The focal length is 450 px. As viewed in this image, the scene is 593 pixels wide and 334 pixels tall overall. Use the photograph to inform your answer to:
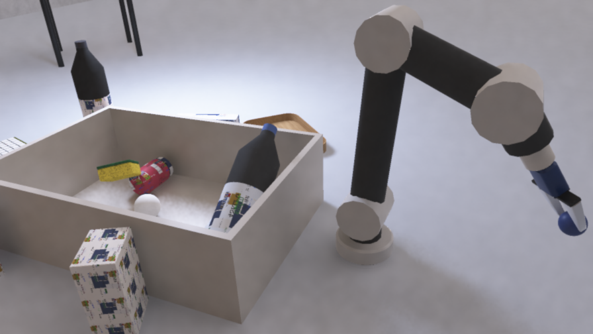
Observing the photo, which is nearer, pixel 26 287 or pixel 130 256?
pixel 130 256

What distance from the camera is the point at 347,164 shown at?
121.4 centimetres

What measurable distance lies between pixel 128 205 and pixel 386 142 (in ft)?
2.114

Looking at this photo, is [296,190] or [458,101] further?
[296,190]

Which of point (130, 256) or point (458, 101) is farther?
point (130, 256)

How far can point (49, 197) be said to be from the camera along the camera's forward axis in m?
0.781

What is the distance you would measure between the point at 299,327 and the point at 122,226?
333 mm

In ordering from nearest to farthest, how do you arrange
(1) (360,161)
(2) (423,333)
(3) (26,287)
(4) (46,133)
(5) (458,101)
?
(5) (458,101), (2) (423,333), (1) (360,161), (3) (26,287), (4) (46,133)

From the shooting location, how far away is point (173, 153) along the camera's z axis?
1.158 meters

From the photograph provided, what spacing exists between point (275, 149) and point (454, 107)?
907 mm

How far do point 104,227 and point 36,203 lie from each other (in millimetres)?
154

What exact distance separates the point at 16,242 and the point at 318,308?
61.7cm

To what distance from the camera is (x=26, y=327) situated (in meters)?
0.745

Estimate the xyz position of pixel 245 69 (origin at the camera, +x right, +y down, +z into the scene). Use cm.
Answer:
(-23.7, -45.0, 207.4)

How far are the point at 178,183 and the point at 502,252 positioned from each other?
2.506ft

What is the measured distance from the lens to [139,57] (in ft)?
7.693

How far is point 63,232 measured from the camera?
81.6 cm

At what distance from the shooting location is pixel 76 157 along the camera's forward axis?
1.100m

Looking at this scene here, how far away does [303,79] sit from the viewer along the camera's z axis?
6.253 ft

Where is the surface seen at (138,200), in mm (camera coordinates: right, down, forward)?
(-345, 73, 981)

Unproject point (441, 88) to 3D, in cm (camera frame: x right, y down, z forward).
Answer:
(20.5, -11.1, 63.3)

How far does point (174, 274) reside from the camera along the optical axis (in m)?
0.743

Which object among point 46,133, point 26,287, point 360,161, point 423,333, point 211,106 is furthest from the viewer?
point 211,106
